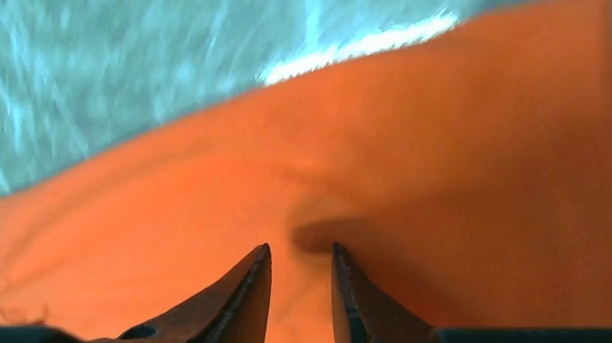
Relative to the gripper, the orange t-shirt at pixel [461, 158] is on the right.
